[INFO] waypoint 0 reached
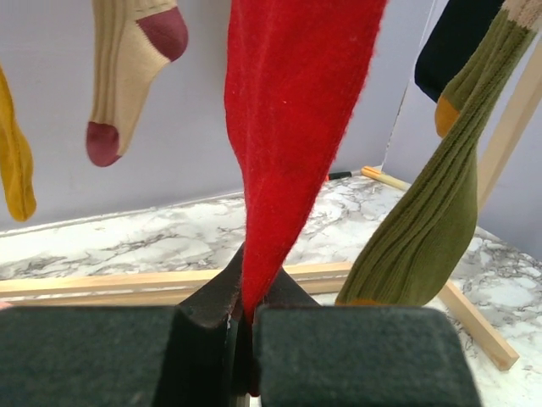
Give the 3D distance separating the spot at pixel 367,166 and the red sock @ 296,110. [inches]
29.4 in
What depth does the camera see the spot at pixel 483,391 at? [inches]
13.2 in
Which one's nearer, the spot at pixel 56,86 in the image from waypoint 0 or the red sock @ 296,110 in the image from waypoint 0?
the red sock @ 296,110 in the image from waypoint 0
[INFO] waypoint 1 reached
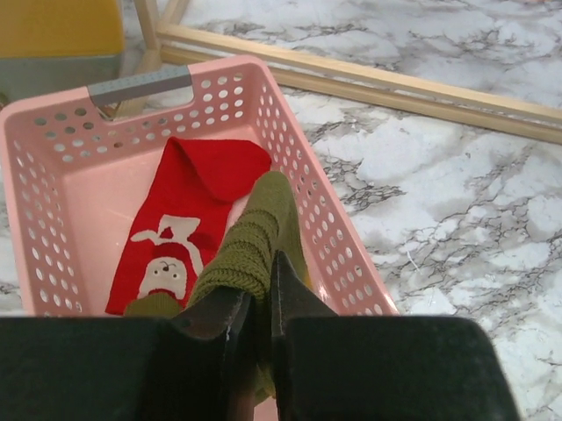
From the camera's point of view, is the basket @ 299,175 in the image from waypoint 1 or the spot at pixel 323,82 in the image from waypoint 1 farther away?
the spot at pixel 323,82 in the image from waypoint 1
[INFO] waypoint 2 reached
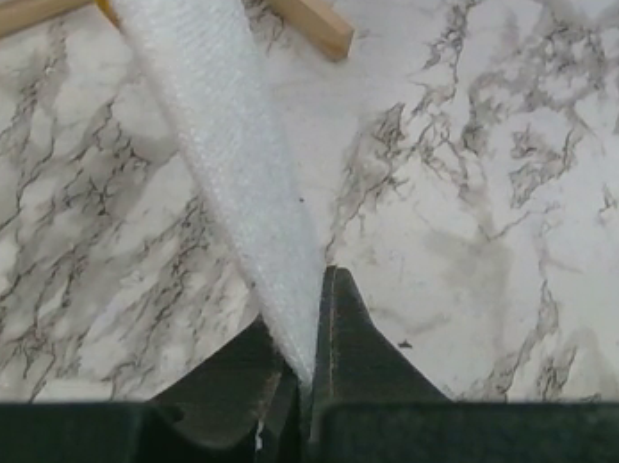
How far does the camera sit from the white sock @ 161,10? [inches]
3.1 in
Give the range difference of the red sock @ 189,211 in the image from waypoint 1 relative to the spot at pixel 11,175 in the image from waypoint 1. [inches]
3.1 in
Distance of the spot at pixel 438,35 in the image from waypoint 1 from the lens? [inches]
19.1 in
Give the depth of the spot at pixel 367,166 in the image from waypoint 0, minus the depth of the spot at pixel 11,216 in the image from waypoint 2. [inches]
16.1 in
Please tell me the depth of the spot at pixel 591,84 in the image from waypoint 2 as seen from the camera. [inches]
19.7 in
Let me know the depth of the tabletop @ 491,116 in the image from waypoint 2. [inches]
18.3 in
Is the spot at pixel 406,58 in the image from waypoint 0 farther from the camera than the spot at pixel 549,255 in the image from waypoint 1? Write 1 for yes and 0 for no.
1
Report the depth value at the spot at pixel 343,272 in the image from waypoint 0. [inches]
15.9 in
